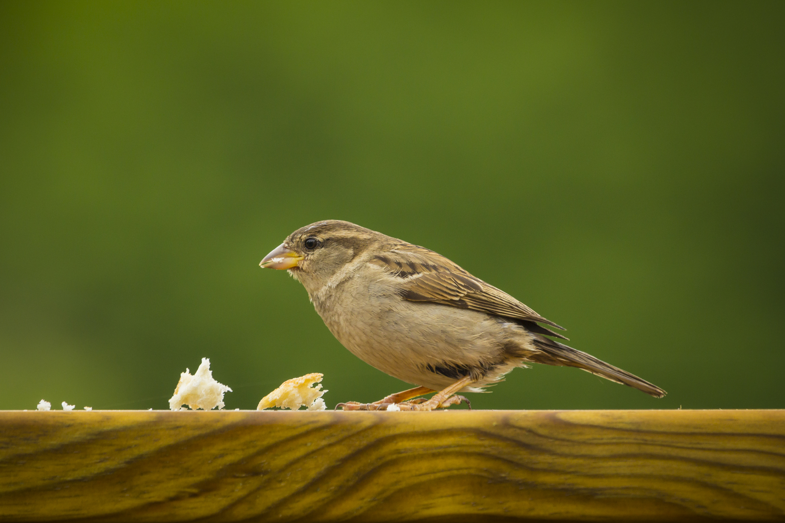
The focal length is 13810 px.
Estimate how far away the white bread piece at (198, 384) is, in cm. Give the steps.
Opposite edges: (174, 391), (231, 391)
True span: about 1.9 cm
Span in pixels = 231 - 174 = 57 px
Distance from the camera = focal length * true span / span in pixels = 13810 * 1.9 / 57 = 460.3 cm
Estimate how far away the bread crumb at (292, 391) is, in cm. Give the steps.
Opposite edges: (256, 407), (326, 407)
True span: about 2.4 cm
Span in pixels = 326 - 256 = 70 px
Distance from the camera = focal length * true span / span in pixels = 13810 * 2.4 / 70 = 473.5 cm
